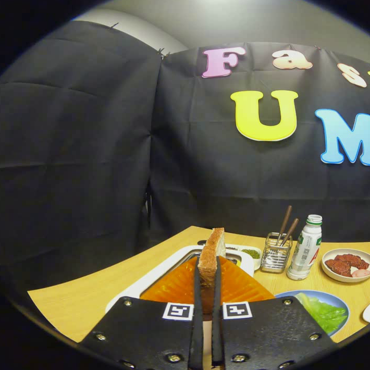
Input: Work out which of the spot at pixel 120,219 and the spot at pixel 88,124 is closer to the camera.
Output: spot at pixel 88,124
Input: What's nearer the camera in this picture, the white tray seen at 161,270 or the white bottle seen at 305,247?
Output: white tray
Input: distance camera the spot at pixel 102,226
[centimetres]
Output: 68.2
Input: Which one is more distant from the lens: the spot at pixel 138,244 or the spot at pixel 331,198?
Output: spot at pixel 138,244
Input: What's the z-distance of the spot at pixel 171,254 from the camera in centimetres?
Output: 51.8
